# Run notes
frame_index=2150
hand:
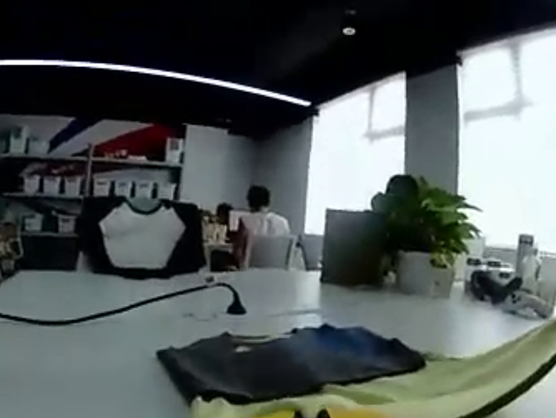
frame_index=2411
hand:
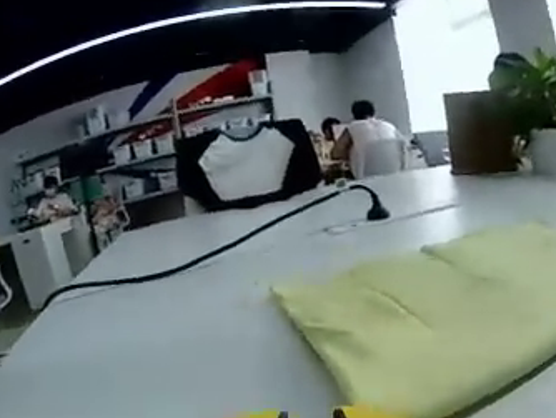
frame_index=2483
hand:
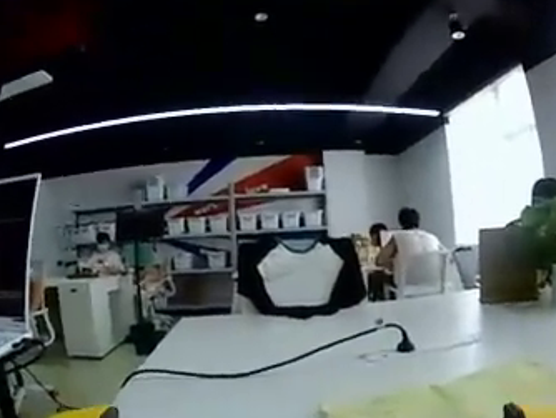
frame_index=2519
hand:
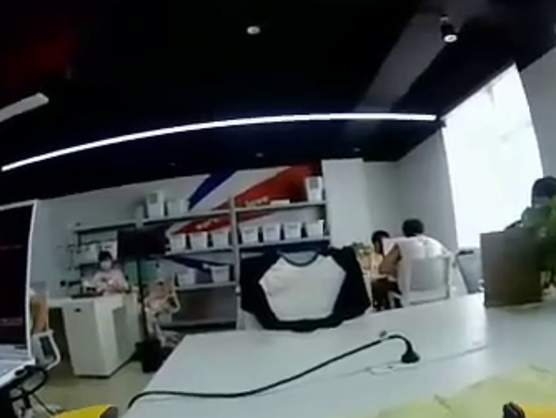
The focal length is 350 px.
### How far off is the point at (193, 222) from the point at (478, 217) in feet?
13.5ft.

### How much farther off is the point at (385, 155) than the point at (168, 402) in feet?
17.2ft.

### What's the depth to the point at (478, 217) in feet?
11.9ft.

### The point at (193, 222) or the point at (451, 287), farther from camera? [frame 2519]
The point at (193, 222).

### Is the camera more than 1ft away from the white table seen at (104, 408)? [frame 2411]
No.

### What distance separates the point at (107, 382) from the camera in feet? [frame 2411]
0.7ft.

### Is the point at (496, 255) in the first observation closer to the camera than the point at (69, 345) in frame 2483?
Yes.

